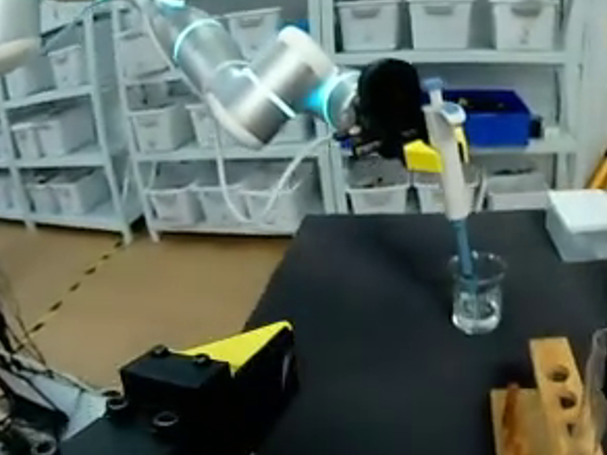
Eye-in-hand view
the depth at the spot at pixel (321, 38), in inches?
About 70.7 inches
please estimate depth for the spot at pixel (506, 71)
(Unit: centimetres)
About 207.9 centimetres
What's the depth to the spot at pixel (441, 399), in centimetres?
About 41.2 centimetres
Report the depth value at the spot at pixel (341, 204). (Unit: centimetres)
About 213.5 centimetres
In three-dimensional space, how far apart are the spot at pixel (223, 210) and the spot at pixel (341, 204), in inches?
About 25.3 inches
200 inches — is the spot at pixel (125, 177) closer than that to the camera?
Yes
